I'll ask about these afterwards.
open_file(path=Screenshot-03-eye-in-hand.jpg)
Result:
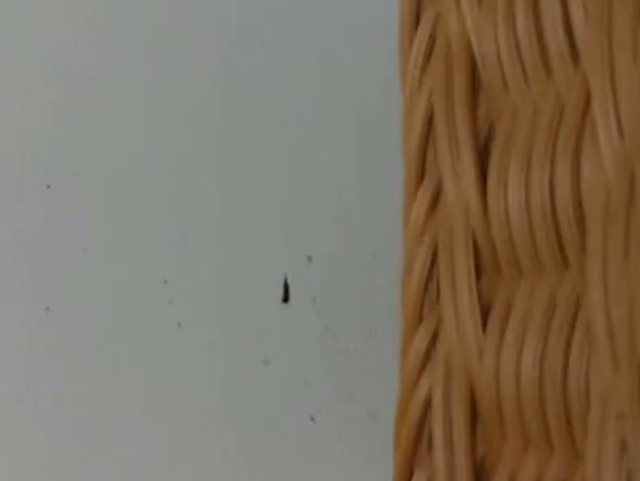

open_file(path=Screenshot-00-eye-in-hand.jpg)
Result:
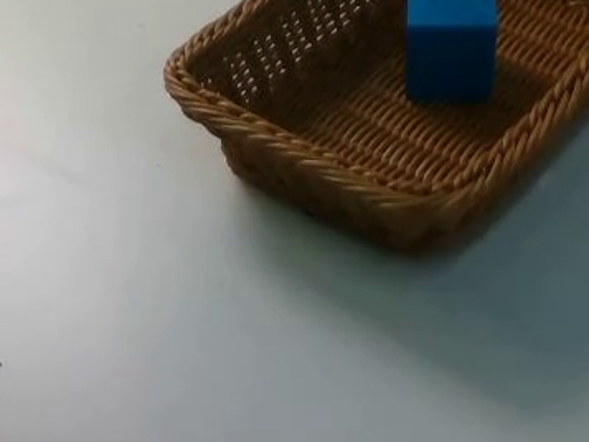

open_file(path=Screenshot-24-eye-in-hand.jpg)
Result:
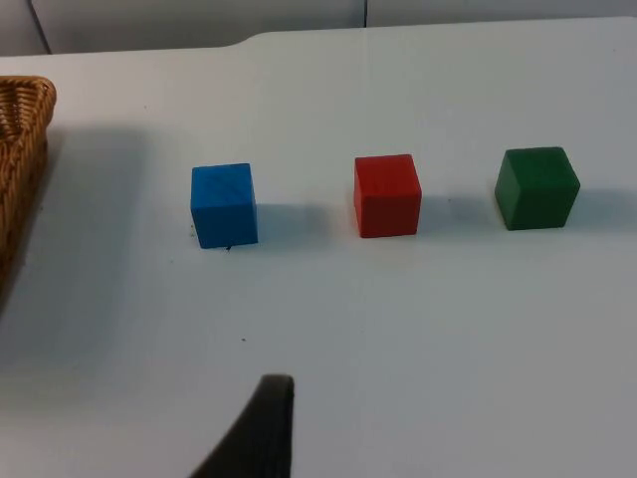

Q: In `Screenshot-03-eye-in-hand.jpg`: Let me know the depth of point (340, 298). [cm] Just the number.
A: 21.5
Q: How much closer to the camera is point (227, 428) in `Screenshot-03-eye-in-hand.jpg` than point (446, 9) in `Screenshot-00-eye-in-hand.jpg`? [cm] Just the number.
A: 35.8
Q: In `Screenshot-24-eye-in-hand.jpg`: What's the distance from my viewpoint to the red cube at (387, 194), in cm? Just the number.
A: 47.2
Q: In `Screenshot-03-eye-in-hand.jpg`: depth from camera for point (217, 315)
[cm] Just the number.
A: 20.1
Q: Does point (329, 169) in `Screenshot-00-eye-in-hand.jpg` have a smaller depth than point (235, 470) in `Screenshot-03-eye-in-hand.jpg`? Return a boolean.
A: False
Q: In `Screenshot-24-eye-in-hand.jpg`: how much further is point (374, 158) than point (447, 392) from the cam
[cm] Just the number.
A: 8.6
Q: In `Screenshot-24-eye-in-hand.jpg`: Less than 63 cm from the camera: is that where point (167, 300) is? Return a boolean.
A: True
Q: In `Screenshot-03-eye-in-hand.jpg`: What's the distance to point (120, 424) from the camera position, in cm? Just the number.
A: 19.1
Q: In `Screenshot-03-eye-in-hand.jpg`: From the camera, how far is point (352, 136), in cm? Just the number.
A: 21.8
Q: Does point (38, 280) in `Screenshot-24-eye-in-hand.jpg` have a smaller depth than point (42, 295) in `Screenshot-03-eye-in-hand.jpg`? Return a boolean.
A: False
